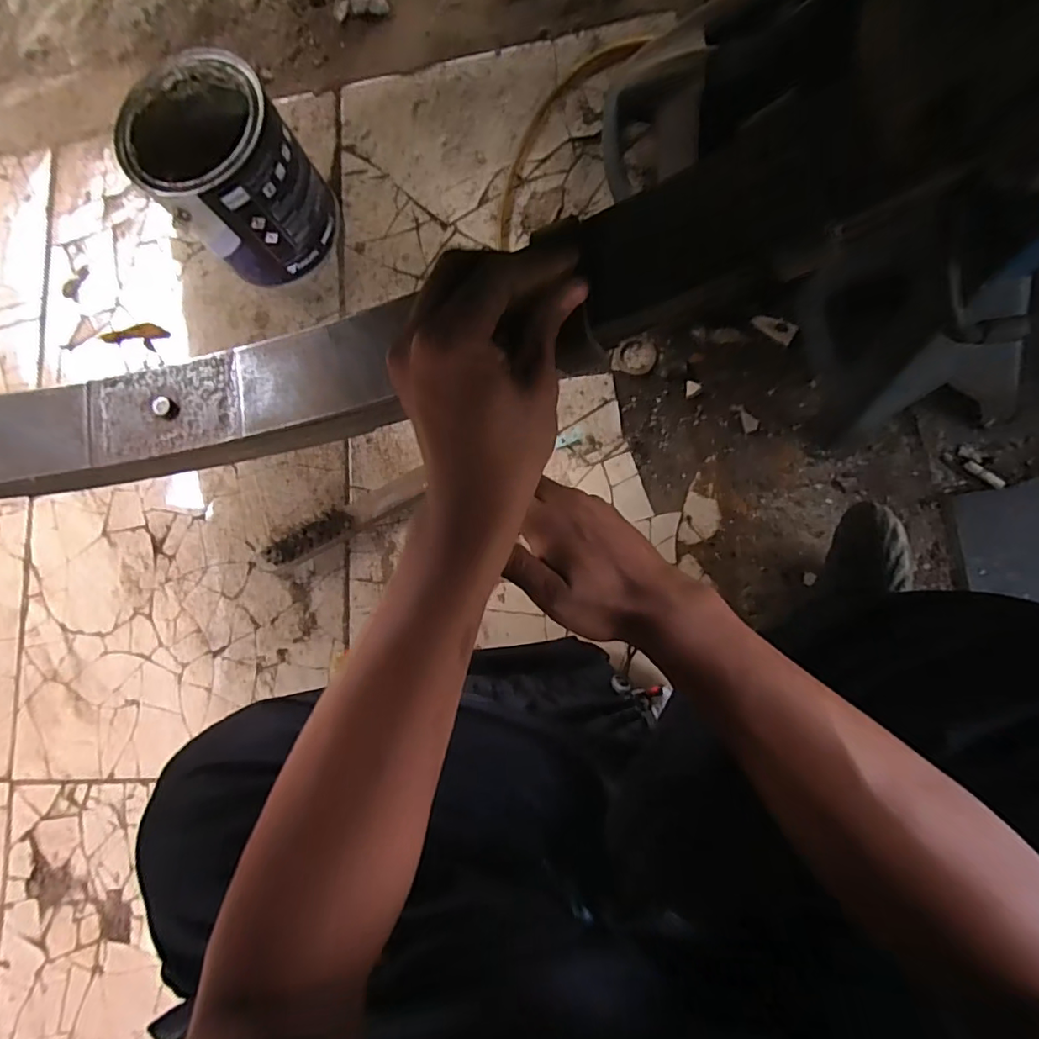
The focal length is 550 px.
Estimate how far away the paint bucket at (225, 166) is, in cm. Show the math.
Endpoints: (144, 77), (326, 258)
Physical size ≈ 27.5 cm
Size in pixels = √((326 − 144)² + (258 − 77)²) = 257 px
Depth = focal length × physical size ÷ size in pixels = 550 × 27.5 ÷ 257 = 58.9 cm
